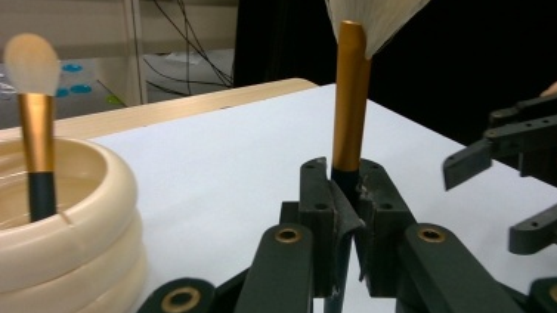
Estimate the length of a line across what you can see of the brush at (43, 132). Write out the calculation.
True size ≈ 9.8 cm
Edges: (26, 34), (56, 203)
Size in pixels = sqrt((56 - 26)^2 + (203 - 34)^2) = 172 px
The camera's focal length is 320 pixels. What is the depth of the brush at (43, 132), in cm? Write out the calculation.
Depth = focal length * true size / size in pixels = 320 * 9.8 / 172 = 18.2 cm
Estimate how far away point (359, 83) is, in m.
0.085
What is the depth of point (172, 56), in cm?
229.8
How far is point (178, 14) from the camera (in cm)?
149.8
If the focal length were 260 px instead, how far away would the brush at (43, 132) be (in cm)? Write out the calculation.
Depth = focal length * true size / size in pixels = 260 * 9.8 / 172 = 14.8 cm
